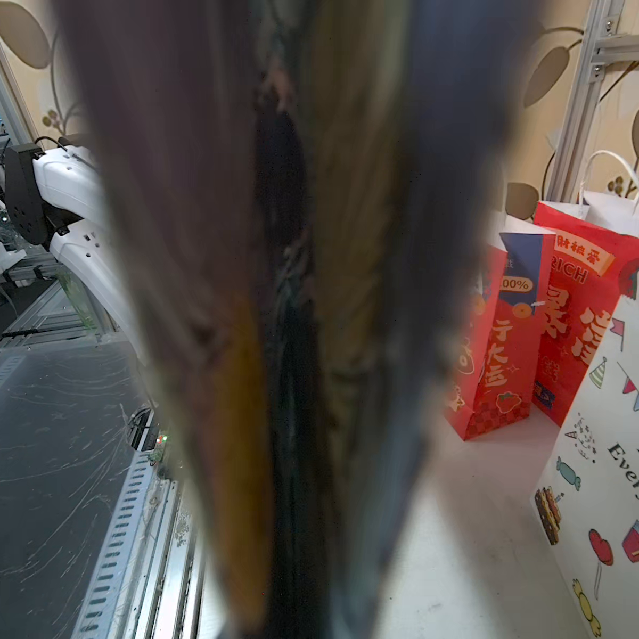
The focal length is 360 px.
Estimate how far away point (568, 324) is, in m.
0.46
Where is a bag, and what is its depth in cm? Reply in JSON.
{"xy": [493, 382], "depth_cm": 47.2}
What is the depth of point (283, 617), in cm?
6.8
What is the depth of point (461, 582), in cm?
36.7
